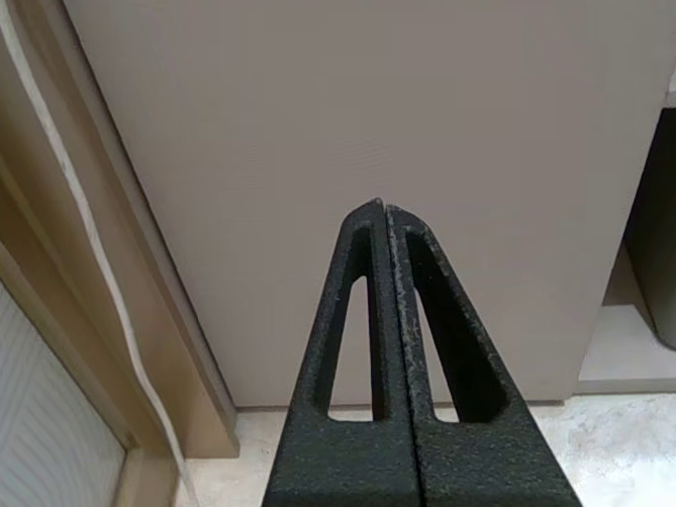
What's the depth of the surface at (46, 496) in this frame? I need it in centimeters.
55.1
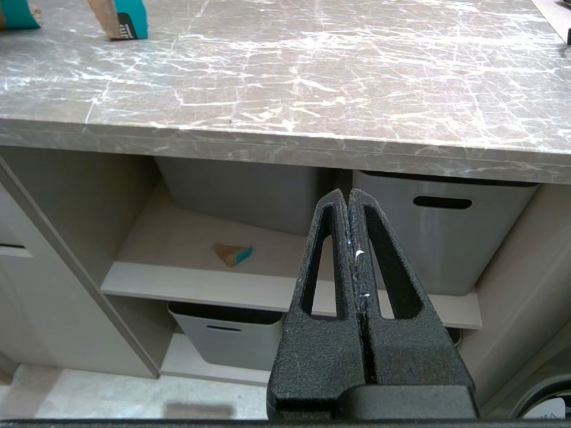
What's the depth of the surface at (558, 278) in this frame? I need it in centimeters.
46.0
